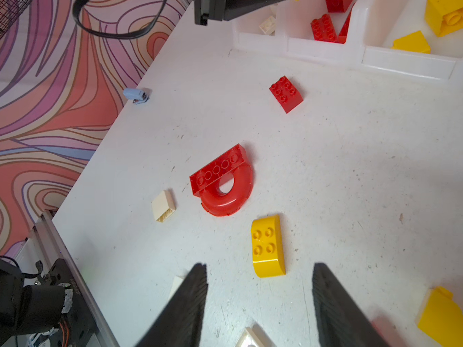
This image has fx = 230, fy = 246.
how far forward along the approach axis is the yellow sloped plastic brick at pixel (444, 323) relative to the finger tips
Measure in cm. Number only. 3.3
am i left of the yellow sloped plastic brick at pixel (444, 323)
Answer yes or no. Yes.
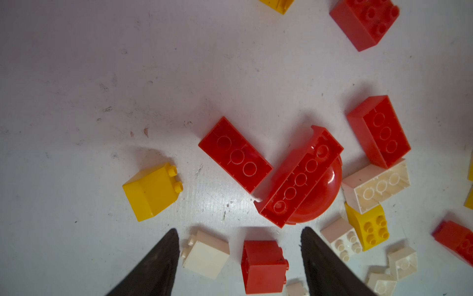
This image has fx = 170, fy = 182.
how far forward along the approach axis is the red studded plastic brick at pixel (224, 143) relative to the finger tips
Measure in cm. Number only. 6.5
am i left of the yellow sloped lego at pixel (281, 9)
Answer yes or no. Yes.
